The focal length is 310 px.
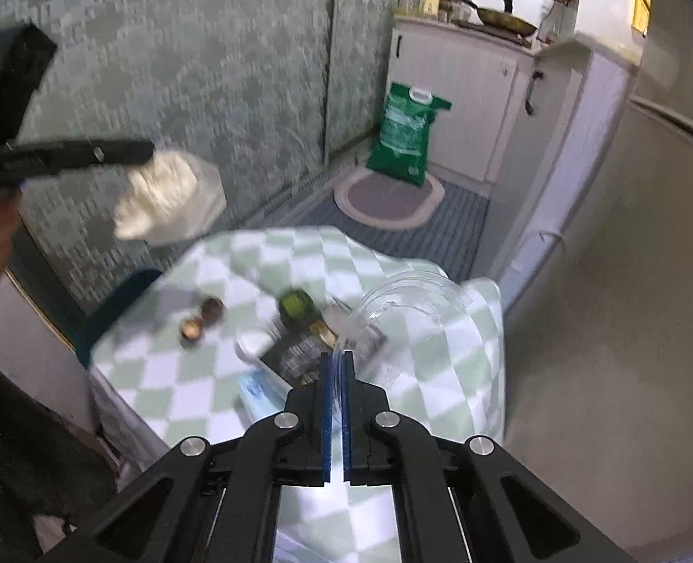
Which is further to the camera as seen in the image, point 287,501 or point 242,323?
point 242,323

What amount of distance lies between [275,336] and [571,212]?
0.447 m

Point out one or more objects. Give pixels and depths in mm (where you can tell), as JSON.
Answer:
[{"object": "wrapper", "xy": [166, 199], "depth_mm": 164}, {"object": "black carton", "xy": [307, 351], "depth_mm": 184}, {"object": "checked tablecloth", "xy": [441, 383], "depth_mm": 201}, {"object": "clear plastic container", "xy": [400, 293]}, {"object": "light blue tissue pack", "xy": [257, 390], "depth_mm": 179}, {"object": "patterned wall", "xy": [187, 95], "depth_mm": 443}]

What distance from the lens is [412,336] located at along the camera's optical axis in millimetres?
222

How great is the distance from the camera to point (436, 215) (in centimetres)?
112.9

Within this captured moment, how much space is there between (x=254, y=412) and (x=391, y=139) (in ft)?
4.118

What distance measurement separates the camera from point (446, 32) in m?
0.857

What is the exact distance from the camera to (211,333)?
8.64 inches

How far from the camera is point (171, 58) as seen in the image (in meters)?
0.363

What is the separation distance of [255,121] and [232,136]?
0.267 feet

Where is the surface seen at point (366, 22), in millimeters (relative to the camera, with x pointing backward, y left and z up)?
(-847, -86, 993)

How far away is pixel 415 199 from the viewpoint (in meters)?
1.188

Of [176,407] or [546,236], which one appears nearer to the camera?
[176,407]

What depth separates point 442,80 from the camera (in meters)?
1.017

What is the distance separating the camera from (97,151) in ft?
0.412

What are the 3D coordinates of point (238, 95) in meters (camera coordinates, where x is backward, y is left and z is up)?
(-0.558, 0.239, 0.418)

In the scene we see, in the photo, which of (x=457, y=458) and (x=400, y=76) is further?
(x=400, y=76)

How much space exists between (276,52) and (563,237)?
72.5cm
